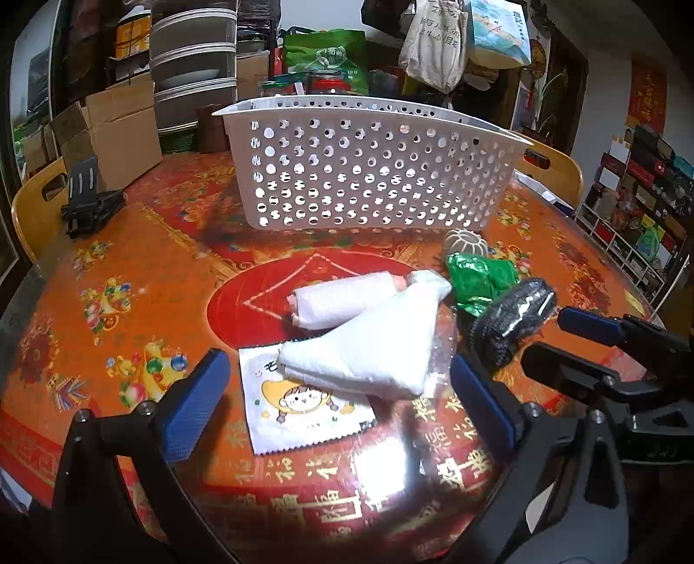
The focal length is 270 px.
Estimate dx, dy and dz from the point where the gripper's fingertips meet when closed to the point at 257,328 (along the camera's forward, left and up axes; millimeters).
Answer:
(44, 56, -2)

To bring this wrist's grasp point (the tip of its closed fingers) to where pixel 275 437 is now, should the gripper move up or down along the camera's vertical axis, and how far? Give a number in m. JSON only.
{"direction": "down", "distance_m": 0.046}

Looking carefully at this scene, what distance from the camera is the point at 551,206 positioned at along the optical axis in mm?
413

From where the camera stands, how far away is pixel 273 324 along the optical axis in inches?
7.02

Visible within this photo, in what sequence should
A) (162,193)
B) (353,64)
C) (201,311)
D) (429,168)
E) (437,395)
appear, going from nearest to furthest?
(437,395) < (201,311) < (429,168) < (162,193) < (353,64)

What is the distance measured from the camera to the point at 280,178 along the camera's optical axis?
8.06 inches

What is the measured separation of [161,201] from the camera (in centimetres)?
31.8

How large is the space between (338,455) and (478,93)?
133.4 cm

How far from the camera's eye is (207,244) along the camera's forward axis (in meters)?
0.24

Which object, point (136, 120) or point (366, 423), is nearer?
point (366, 423)

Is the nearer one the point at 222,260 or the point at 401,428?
the point at 401,428

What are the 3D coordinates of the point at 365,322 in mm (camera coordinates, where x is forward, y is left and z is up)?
(139, -14, -25)

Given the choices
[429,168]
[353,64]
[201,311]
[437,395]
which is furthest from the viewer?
[353,64]

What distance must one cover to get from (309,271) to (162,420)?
6.75 inches

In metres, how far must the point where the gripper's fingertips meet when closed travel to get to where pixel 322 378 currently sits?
0.02

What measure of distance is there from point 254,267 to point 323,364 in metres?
0.12

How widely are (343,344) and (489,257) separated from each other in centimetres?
20.6

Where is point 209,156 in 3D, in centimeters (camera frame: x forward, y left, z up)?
(47.5, 27.4, 24.9)

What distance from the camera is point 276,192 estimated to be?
21.4cm

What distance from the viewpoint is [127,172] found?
0.36 m

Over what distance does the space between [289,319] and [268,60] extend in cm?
107.4

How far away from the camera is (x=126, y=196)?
34.2 centimetres

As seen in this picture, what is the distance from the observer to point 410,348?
0.404ft

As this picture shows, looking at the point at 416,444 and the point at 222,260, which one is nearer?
the point at 416,444

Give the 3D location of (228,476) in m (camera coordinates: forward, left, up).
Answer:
(0.099, 0.057, -0.103)

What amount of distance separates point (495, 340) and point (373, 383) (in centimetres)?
7.8

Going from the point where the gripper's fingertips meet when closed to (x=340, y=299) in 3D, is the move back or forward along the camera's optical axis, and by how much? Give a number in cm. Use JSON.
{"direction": "forward", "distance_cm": 3.1}
